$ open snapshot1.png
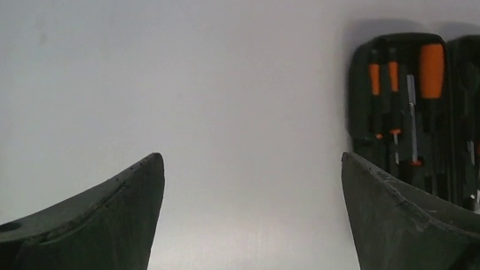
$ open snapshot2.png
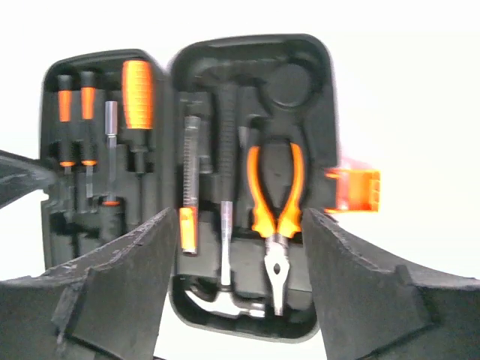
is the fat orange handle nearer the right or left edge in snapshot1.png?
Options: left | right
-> right
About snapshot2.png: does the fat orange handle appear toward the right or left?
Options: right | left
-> left
